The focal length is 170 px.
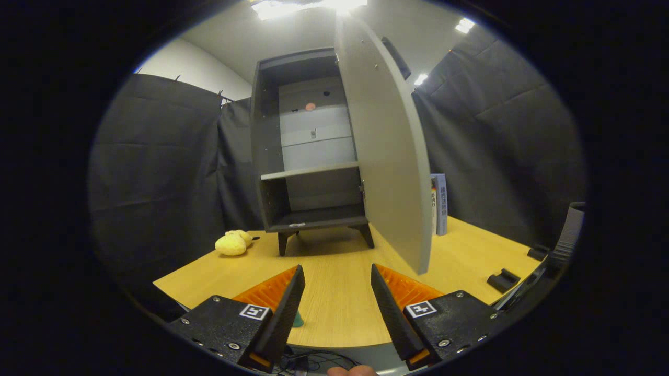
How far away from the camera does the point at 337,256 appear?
50.9cm

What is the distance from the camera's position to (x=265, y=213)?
1.705 ft

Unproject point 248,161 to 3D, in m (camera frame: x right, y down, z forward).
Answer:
(-0.625, -0.268, 1.051)

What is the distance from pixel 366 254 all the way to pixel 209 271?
54.0cm

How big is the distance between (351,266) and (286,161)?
0.62 m

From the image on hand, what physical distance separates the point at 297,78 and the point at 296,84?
0.06m

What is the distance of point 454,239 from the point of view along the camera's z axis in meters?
0.47

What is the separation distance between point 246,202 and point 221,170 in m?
0.34

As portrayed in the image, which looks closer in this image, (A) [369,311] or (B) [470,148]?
(A) [369,311]

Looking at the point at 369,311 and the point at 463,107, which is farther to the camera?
the point at 463,107

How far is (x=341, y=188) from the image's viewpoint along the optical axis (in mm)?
792

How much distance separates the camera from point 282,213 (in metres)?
0.68

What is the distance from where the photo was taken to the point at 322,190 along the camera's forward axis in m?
0.79

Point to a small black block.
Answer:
(502,280)

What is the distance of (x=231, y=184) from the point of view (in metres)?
1.03

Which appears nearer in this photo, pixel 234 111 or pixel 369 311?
pixel 369 311

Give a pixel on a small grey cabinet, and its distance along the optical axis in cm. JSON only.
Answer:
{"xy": [308, 157], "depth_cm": 79.5}

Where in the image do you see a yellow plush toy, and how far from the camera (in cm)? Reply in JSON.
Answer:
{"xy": [232, 243], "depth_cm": 55.8}

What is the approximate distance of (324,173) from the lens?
779mm

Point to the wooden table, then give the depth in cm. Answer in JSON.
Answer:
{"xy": [339, 302], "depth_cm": 28.5}

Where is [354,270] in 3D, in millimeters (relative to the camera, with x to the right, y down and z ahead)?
(42, 229, 413)
